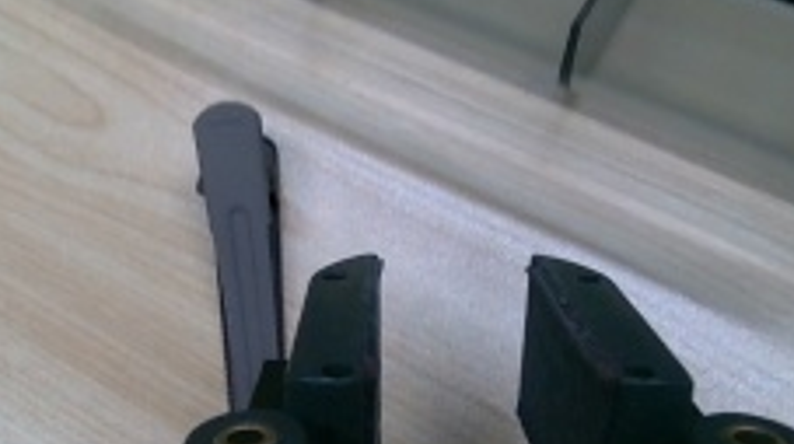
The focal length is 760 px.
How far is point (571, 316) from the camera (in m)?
0.085
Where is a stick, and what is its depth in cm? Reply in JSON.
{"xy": [239, 235], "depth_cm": 13.1}
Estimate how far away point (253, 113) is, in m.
0.133
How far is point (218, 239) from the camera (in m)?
0.131
